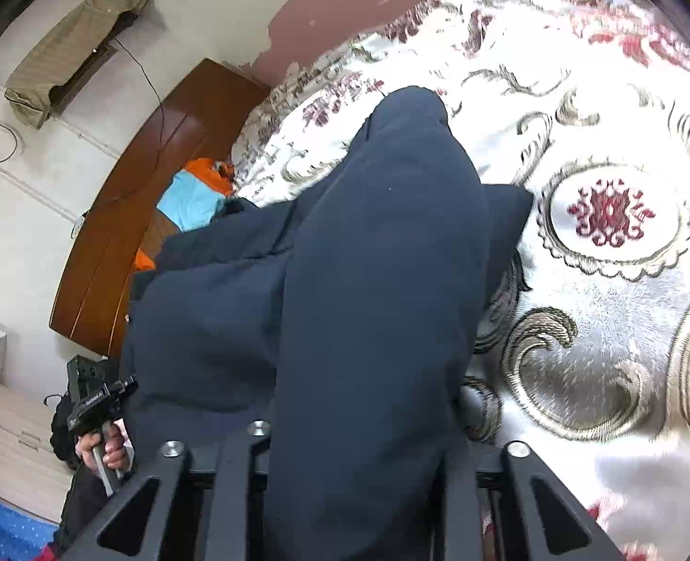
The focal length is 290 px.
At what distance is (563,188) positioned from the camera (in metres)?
0.107

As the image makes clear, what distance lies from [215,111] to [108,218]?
2.244 feet

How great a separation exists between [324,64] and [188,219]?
27.94 inches

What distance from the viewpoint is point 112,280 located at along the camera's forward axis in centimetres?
91.6

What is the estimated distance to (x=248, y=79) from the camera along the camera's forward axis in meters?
1.178

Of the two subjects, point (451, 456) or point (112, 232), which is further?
point (112, 232)

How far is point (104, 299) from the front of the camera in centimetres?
89.7

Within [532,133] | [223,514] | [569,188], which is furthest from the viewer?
[532,133]

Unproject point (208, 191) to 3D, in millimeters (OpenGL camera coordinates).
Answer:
(-503, 336, -955)

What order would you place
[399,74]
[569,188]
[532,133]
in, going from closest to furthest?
[569,188]
[532,133]
[399,74]

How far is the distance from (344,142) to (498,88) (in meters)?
0.204

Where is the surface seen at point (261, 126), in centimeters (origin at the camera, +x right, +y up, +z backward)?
(-35.1, 66.1, -108.0)

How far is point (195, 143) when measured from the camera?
3.532 ft

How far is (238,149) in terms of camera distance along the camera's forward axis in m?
1.103

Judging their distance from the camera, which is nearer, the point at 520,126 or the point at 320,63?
the point at 520,126

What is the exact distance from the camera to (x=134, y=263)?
968 mm

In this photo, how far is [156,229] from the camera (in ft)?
2.988

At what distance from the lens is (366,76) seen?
0.367 metres

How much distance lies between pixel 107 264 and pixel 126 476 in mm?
981

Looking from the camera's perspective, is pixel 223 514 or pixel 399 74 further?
pixel 399 74

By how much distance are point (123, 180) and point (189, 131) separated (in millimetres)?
366

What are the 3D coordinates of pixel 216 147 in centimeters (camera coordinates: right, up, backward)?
(-58.0, 61.4, -113.0)

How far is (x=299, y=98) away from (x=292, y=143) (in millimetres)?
590
